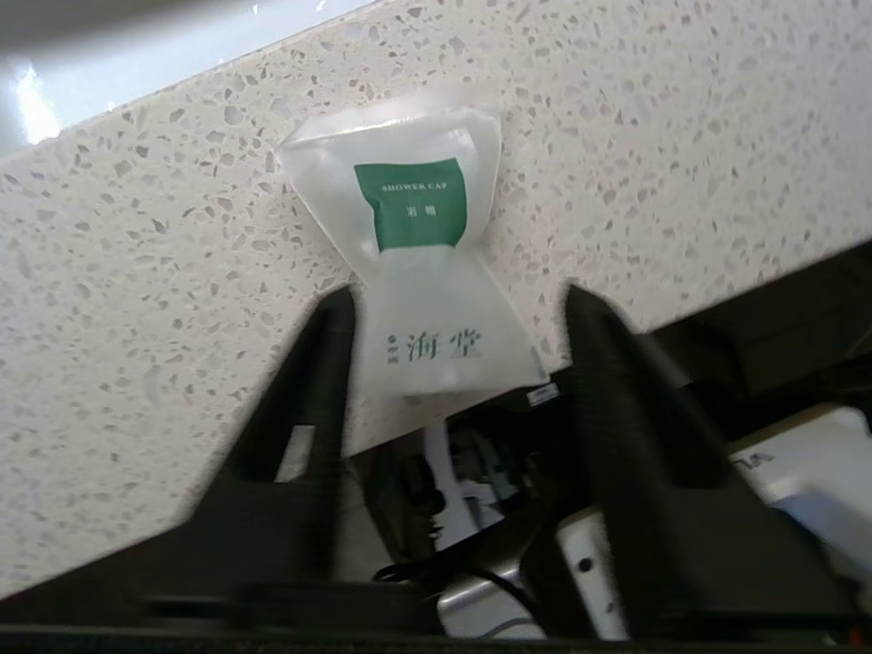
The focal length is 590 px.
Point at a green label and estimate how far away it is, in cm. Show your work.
Position in the image: (415, 192)
Endpoints: (372, 207), (465, 201)
Size in pixels = √((465 - 372)² + (207 - 201)²) = 93 px
True size ≈ 2.6 cm
Distance = focal length × true size / size in pixels = 590 × 2.6 / 93 = 16.5 cm
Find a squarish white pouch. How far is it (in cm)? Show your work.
Position in the image: (387, 162)
Endpoints: (382, 101), (435, 391)
Size in pixels = √((435 - 382)² + (391 - 101)²) = 295 px
True size ≈ 8.6 cm
Distance = focal length × true size / size in pixels = 590 × 8.6 / 295 = 17.2 cm
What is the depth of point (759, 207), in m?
0.192
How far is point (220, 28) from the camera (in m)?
0.300
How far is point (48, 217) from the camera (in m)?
0.180
